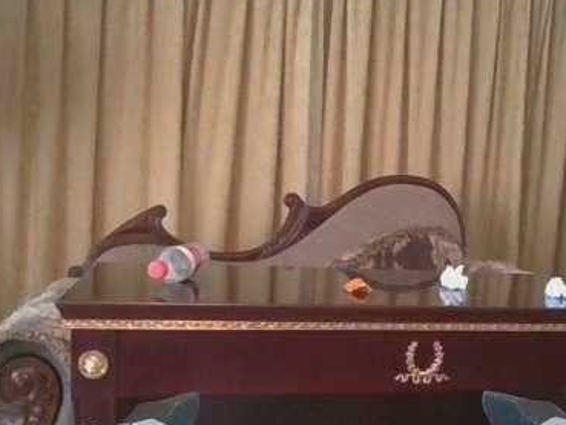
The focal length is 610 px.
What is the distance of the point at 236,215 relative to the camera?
122.65 inches

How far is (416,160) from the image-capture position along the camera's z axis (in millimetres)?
3287

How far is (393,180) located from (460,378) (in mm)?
1714

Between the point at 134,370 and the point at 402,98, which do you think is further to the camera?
the point at 402,98

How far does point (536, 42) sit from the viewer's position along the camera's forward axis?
3391 millimetres

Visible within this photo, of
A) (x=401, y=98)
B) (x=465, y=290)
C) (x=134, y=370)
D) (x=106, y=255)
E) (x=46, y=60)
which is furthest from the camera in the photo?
(x=401, y=98)

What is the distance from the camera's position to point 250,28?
308.0cm

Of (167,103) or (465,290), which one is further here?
(167,103)

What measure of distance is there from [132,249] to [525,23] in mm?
2449

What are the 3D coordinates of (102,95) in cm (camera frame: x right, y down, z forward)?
(-85.4, -54.6, 296.1)

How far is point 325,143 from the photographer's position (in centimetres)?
319.5

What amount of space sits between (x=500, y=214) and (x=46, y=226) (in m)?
2.400

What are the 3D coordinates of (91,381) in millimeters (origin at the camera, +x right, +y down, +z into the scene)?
(-294, 260, 924)

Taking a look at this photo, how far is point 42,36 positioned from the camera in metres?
2.895

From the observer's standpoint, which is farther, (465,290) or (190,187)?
(190,187)

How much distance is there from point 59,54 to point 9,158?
0.534 m

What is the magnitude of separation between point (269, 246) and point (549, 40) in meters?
2.082

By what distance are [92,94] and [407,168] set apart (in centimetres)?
162.7

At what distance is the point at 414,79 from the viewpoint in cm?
326.7

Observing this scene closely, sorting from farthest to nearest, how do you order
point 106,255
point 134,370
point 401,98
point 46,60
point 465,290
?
1. point 401,98
2. point 46,60
3. point 106,255
4. point 465,290
5. point 134,370

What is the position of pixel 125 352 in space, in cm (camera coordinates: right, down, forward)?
(-24.2, 21.5, 92.7)

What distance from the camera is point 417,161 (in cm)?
328.9

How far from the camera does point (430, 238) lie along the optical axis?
2.435 meters
